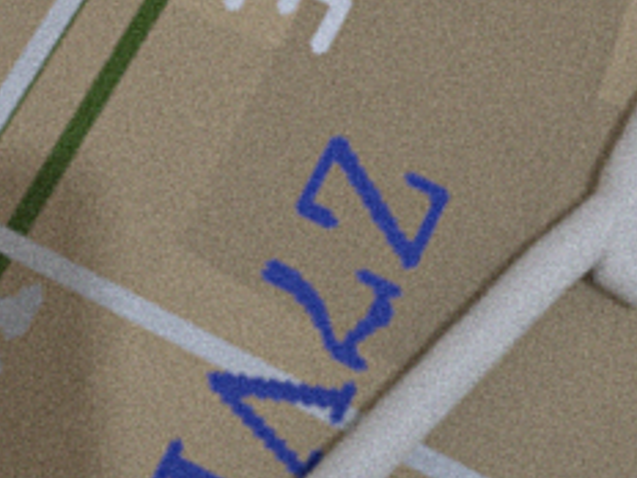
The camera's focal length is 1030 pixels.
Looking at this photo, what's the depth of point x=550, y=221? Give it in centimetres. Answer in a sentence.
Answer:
In this image, the depth of point x=550, y=221 is roughly 13.2 cm.
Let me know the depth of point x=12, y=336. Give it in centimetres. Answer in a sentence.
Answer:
Point x=12, y=336 sits 12.5 cm from the camera.
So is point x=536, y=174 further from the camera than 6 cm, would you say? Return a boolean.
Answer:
true
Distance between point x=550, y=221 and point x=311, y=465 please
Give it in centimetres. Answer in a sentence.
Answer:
Between point x=550, y=221 and point x=311, y=465, the distance is 4.3 cm.
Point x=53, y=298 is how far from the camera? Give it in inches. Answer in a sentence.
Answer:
The distance from the camera to point x=53, y=298 is 5.0 in.
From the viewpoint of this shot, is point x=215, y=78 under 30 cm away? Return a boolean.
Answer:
true
